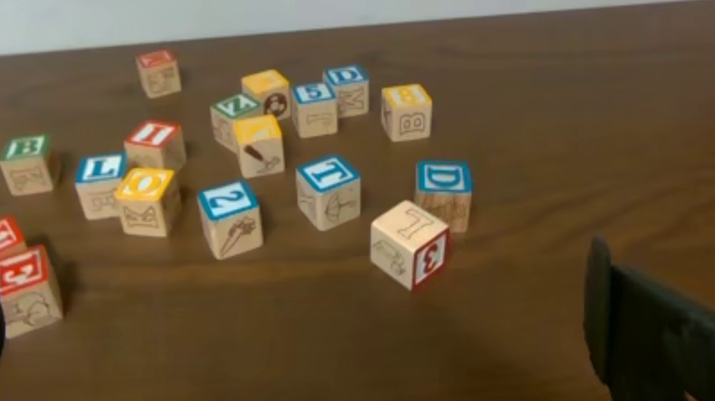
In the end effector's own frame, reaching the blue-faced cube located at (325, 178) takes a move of 19 millimetres right, 108 millimetres down and 231 millimetres forward.
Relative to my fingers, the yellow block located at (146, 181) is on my left.
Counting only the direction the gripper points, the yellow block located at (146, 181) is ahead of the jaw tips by 233 millimetres.
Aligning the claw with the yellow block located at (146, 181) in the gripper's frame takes 89 millimetres left and 112 millimetres down.
